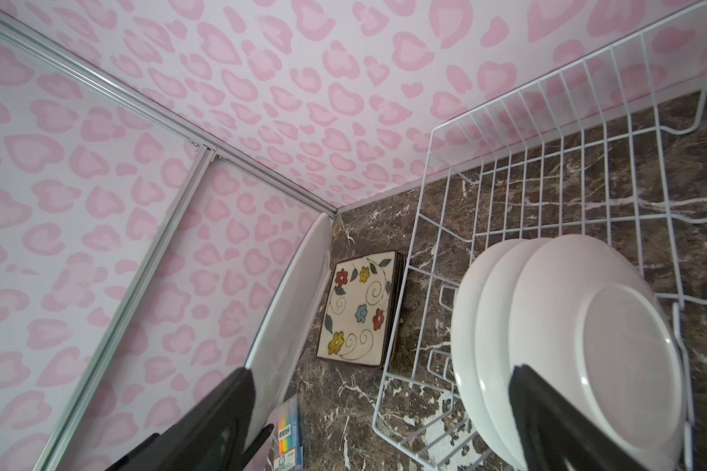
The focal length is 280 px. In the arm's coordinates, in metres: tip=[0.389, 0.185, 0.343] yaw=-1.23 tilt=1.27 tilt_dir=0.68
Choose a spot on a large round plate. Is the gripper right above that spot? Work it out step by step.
Large round plate: at (590, 332)
Where the gripper would land: (615, 424)
Error right in the picture ≈ 0.035 m (measured parallel to the ground, though from here the point appears left of the landing spot)
Error up in the picture ≈ 0.048 m
Picture right, in the arm's axes = (cos(yaw), sin(yaw)) = (cos(-1.23), sin(-1.23)) = (0.334, -0.942)
Picture up, in the arm's axes = (-sin(yaw), cos(yaw)) = (0.942, 0.334)
Move = error right × picture right + error up × picture up = 0.035 × (0.334, -0.942) + 0.048 × (0.942, 0.334) = (0.057, -0.017) m
New position = tip + move = (0.389, 0.185) + (0.057, -0.017) = (0.446, 0.168) m
Distance to move = √(0.057² + (-0.017)²) = 0.059 m
Lined up (within 0.02 m)? 0.059 ≥ 0.02, so no
